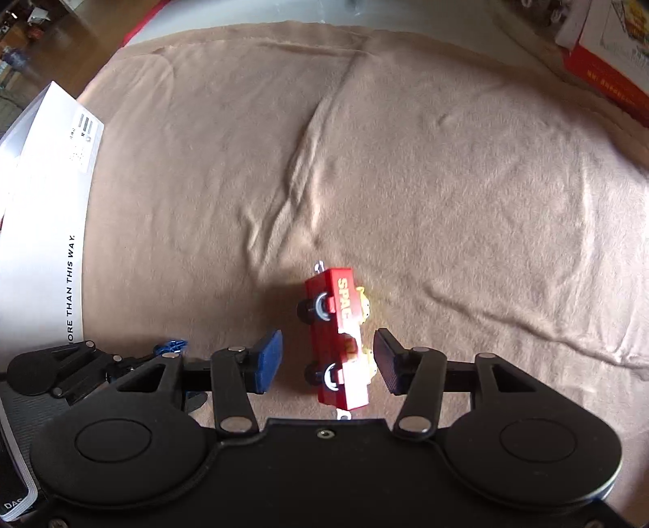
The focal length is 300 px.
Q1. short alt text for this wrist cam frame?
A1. Red toy wagon between black gripper jaws on beige cloth

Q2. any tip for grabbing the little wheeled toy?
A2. Grip the body gently, avoiding the wheels.

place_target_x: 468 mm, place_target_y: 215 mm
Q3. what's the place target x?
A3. 468 mm

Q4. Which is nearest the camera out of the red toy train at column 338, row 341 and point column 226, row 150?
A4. the red toy train at column 338, row 341

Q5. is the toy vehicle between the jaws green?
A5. No, the toy vehicle between the jaws is red.

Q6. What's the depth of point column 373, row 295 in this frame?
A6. 21.1 centimeters

